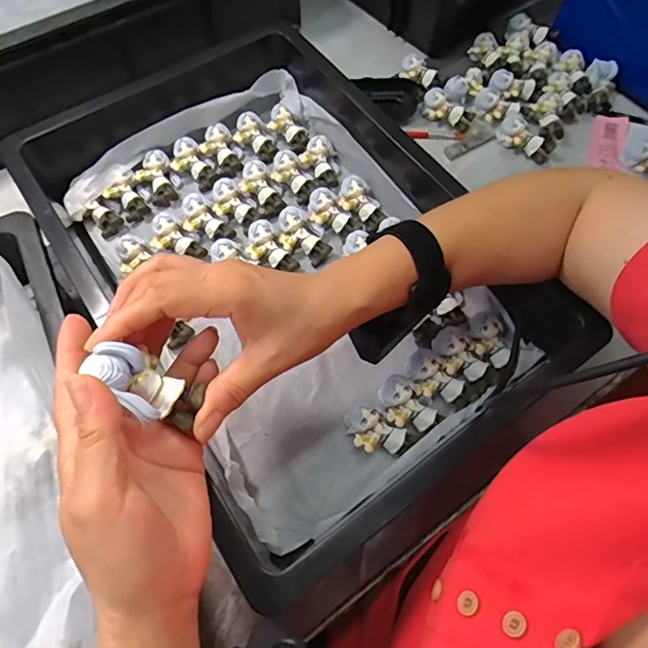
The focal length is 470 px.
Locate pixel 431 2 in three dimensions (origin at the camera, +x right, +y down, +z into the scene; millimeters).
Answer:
(116, -348, 502)

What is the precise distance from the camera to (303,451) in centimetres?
39.4

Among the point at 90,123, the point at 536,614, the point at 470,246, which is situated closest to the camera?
the point at 536,614

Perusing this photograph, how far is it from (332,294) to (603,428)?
160 millimetres

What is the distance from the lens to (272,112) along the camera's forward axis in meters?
0.519

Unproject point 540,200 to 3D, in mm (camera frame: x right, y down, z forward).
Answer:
(149, -85, 323)

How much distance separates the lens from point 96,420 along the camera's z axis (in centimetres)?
20.2

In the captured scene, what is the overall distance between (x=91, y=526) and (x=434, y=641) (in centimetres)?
18.4

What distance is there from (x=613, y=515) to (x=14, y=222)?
449 millimetres

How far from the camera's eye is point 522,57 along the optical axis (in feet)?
1.698

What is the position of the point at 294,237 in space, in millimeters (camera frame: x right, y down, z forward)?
(-29, -85, 459)

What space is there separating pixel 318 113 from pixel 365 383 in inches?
11.41

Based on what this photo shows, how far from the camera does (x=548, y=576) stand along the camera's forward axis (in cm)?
23.4

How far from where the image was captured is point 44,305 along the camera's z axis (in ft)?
1.143

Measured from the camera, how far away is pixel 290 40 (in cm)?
47.1

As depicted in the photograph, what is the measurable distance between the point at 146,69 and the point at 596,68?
48.7cm

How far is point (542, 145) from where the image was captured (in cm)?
49.0

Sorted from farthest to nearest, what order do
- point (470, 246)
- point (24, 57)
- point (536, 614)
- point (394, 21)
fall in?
point (394, 21) > point (24, 57) > point (470, 246) > point (536, 614)

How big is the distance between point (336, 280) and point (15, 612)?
0.967ft

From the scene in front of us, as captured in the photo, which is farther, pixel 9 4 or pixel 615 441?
pixel 9 4

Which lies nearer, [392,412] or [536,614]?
[536,614]

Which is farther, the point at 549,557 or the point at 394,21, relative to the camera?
the point at 394,21

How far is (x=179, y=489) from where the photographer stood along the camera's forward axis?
0.247 m
